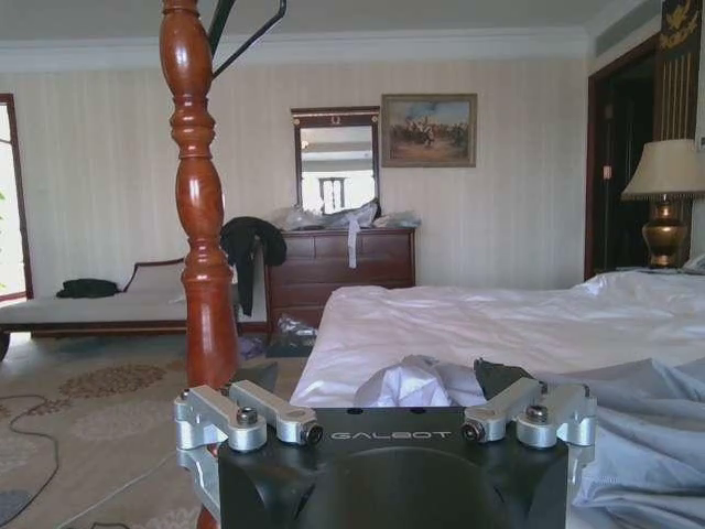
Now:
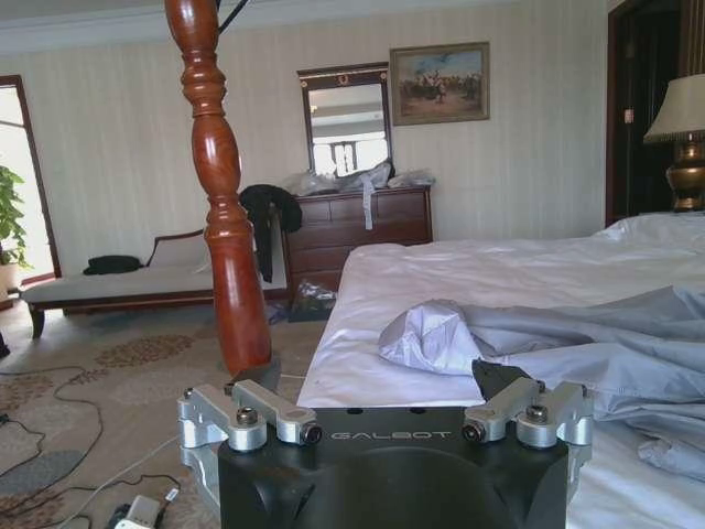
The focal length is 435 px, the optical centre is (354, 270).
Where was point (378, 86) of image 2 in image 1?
[369, 128]
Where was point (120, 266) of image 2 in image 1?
[96, 290]
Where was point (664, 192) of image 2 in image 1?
[640, 247]
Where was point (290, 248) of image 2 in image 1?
[272, 282]
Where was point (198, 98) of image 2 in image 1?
[186, 141]
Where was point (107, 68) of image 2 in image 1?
[102, 93]
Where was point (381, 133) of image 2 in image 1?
[370, 172]
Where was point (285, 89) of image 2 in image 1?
[278, 125]
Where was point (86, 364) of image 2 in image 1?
[49, 393]
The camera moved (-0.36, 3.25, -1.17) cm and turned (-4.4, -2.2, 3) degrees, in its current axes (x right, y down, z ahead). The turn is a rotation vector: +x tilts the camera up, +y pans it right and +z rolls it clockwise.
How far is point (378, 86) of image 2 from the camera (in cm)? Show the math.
Same point in image 1: (369, 128)
Lens distortion: small
Without the rotation = (369, 128) rotated by (4.4, 2.2, -3) degrees = (378, 89)
Disparity in y = 89 - 86 = 3 px, too small to triangulate
Depth by eye ≈ 359.5 cm
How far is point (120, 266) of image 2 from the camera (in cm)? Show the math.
Same point in image 1: (96, 290)
Lens distortion: small
Without the rotation = (96, 290) rotated by (4.4, 2.2, -3) degrees = (119, 269)
Disparity in y = 269 - 266 = 3 px, too small to triangulate
Depth by eye ≈ 370.0 cm
